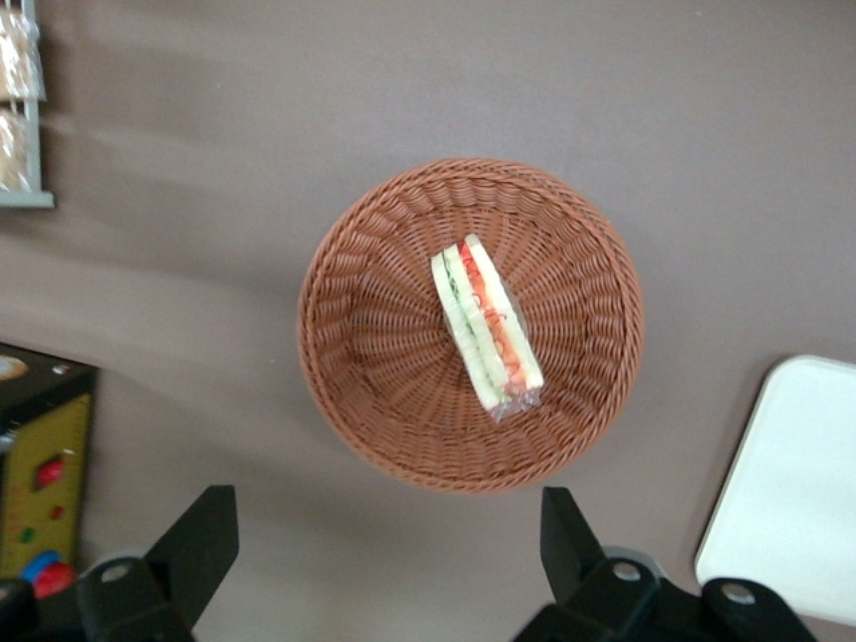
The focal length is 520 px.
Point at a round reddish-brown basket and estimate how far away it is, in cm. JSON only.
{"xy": [384, 371], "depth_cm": 49.4}
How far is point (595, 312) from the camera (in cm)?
46.2
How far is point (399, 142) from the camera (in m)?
0.460
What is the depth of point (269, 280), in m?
0.492
